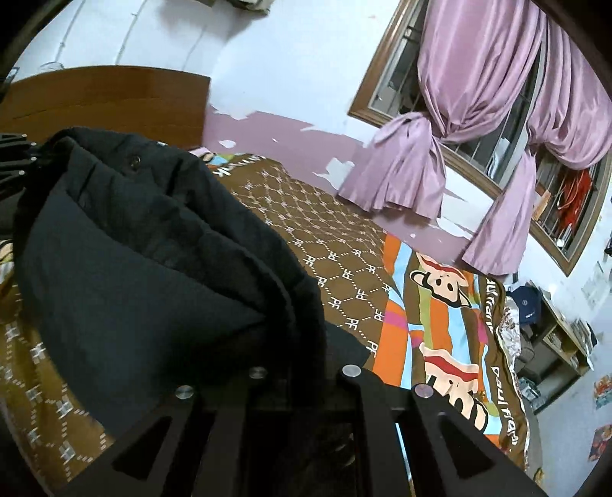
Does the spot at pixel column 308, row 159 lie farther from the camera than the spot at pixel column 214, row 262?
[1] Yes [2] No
1
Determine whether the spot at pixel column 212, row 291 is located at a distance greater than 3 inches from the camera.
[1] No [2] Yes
2
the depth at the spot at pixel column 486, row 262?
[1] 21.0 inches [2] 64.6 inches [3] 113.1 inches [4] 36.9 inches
4
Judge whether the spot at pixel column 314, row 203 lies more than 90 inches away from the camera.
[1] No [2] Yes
1
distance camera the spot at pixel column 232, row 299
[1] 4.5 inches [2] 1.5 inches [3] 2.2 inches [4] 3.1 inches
1
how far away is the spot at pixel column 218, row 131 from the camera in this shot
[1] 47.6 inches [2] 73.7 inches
1
